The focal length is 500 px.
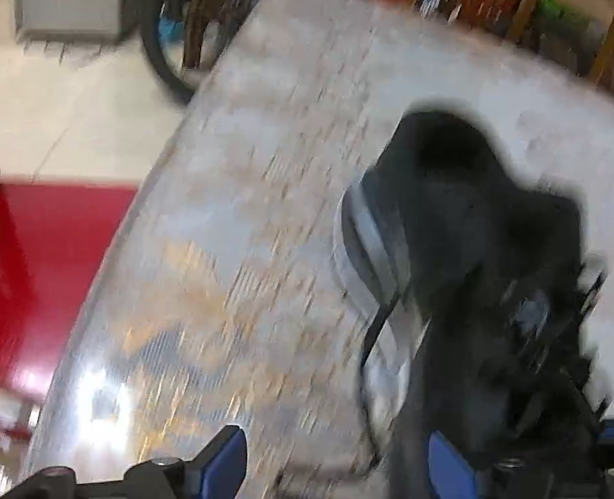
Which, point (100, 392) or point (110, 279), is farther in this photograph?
point (110, 279)

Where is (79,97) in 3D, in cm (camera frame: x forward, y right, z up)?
(163.7, -82.3, 57.0)

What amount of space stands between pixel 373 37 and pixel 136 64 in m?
1.53

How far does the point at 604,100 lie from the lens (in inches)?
28.05

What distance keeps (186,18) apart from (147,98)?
357mm

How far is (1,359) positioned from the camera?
1.826ft

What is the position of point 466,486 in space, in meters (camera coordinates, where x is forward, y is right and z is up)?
(0.094, 0.034, -0.050)

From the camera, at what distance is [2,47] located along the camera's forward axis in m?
1.82

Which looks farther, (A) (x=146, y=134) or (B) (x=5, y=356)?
(A) (x=146, y=134)

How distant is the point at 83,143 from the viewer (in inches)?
58.25

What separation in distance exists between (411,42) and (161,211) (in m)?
0.45

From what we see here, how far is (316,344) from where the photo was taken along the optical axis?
275 millimetres

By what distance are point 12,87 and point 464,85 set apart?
1.76 m

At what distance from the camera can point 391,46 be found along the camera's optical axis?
0.59 metres

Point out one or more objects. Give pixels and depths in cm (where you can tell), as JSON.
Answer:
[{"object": "black sneaker", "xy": [461, 264], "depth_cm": 20.5}, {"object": "patterned table", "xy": [259, 196], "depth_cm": 34.6}, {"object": "loose shoelace", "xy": [371, 343]}]

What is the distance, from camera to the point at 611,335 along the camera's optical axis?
33.5 centimetres

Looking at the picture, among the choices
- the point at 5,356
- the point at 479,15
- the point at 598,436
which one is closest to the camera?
the point at 598,436

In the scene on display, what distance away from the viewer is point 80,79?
1.72 m
